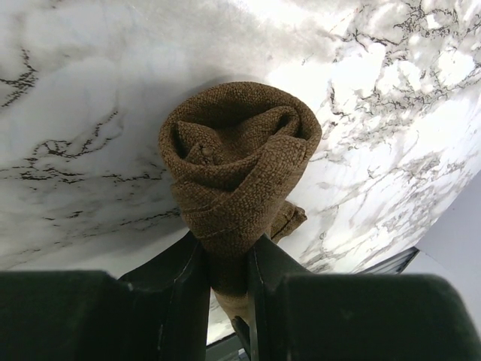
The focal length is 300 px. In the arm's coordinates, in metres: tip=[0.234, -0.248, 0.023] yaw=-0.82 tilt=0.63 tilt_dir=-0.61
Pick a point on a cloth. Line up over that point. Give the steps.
Cloth: pixel (237, 144)
Going straight down, the gripper lands at: (218, 207)
Offset right in the picture ~ 0.000 m
Offset up in the picture ~ 0.052 m
Picture right, in the arm's axes = (cos(yaw), sin(yaw)) = (cos(-0.82), sin(-0.82)) = (0.682, -0.731)
Picture up, in the arm's axes = (-sin(yaw), cos(yaw)) = (0.731, 0.682)
Move = offset right * picture right + offset up * picture up = 0.000 * (0.682, -0.731) + 0.052 * (0.731, 0.682) = (0.038, 0.035) m
Target = tip + move = (0.234, -0.248) + (0.038, 0.035) = (0.272, -0.213) m
Length of the move = sqrt(0.038**2 + 0.035**2) = 0.052 m
Already lined up (within 0.02 m)? 0.052 >= 0.02, so no
